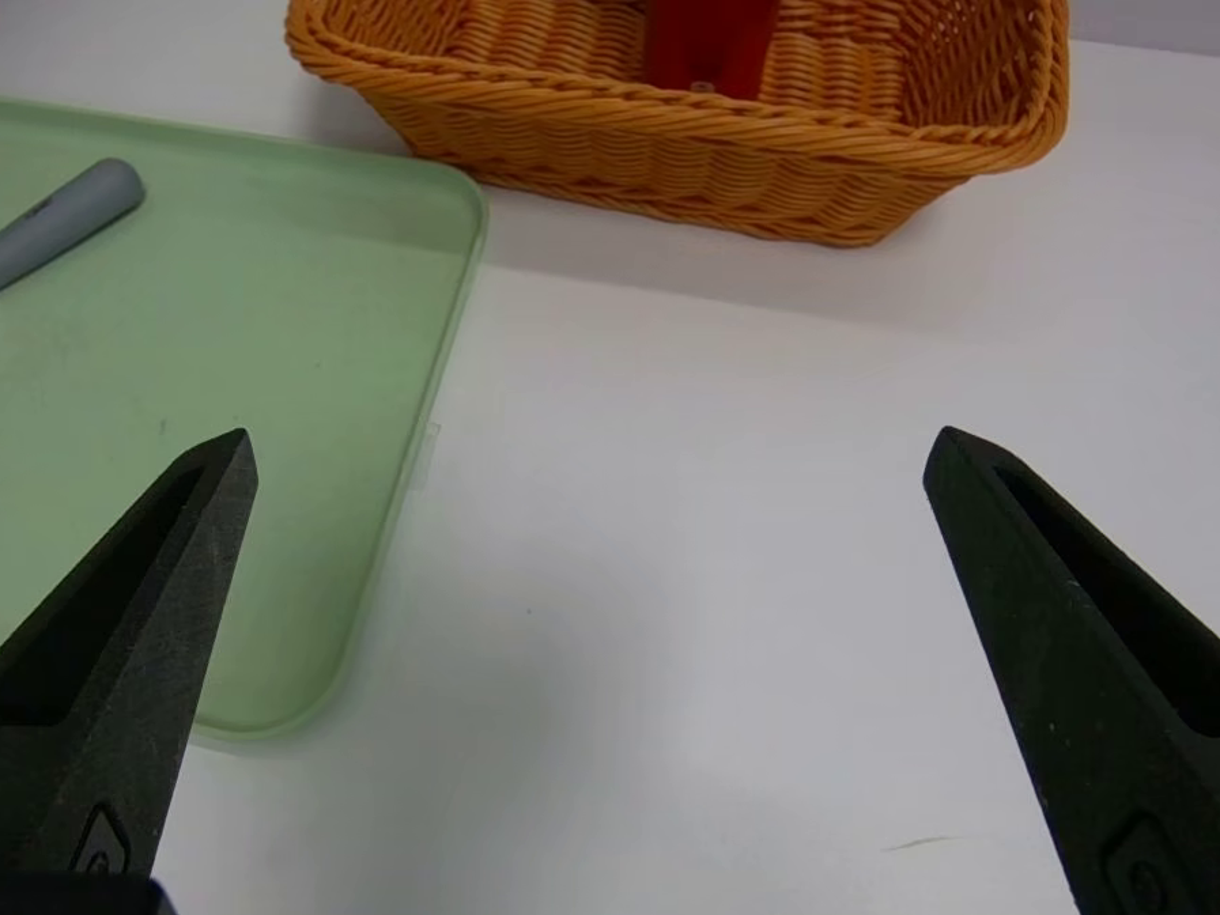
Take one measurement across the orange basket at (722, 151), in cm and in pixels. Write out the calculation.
Real size ≈ 26.2 cm
Opposite edges: (386, 123), (1066, 123)
Size in the image = 1066 - 386 = 680 px
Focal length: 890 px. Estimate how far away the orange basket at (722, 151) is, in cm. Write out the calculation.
Distance = focal length * real size / size in the image = 890 * 26.2 / 680 = 34.3 cm
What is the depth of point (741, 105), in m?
0.313
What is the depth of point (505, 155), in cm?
38.9
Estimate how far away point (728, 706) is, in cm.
30.7
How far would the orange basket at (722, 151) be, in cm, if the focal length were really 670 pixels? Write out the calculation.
Distance = focal length * real size / size in the image = 670 * 26.2 / 680 = 25.8 cm
